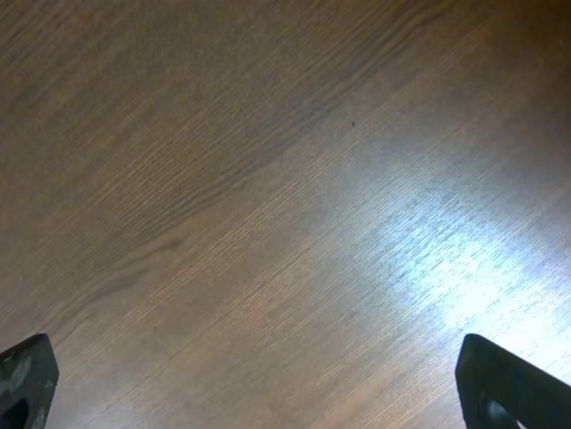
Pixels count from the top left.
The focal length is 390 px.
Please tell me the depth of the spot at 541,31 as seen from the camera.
roughly 31.6 centimetres
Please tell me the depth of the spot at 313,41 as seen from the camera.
roughly 29.0 centimetres
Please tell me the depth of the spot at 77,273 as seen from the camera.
roughly 30.1 centimetres
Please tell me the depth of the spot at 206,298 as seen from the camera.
roughly 32.4 centimetres
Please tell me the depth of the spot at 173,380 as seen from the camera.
roughly 33.8 centimetres
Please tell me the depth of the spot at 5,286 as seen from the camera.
roughly 29.4 centimetres
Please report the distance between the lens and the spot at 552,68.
roughly 32.5 centimetres
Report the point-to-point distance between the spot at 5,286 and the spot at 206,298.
roughly 16.1 centimetres
